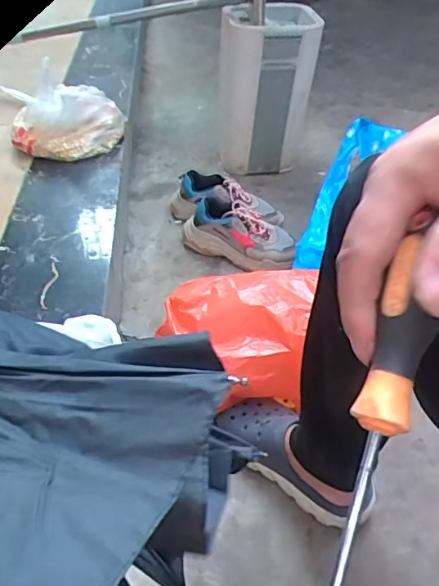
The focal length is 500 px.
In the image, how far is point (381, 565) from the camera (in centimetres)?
70.4

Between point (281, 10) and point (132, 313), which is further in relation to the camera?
point (281, 10)

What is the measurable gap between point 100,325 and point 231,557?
0.371 meters

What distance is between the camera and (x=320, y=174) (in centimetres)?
149.3

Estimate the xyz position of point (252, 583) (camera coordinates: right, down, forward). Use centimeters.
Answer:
(4.4, 38.7, 68.1)

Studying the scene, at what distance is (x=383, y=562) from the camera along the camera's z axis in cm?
70.6

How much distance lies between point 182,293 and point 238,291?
10.8 cm

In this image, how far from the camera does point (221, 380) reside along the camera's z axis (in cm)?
18.9

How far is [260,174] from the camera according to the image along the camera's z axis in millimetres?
1520

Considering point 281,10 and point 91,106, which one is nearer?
point 91,106

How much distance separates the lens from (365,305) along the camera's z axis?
21.3cm

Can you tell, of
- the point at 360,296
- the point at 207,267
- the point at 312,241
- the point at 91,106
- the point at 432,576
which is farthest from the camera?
the point at 91,106

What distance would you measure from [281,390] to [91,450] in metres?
0.644

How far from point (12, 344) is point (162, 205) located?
3.868 ft

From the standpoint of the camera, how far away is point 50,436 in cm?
18.1

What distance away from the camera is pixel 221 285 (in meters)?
0.854

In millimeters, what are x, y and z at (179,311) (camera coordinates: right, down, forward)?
(-68, 31, 853)

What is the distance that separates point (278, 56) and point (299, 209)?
478 millimetres

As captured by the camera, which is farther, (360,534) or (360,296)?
(360,534)

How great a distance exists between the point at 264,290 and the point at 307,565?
39.9 cm

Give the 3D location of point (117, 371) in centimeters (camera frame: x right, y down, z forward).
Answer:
(-4.0, 3.1, 19.7)

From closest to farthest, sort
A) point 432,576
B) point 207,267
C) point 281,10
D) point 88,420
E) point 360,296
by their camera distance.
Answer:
point 88,420 < point 360,296 < point 432,576 < point 207,267 < point 281,10

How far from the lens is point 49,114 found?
1310 millimetres
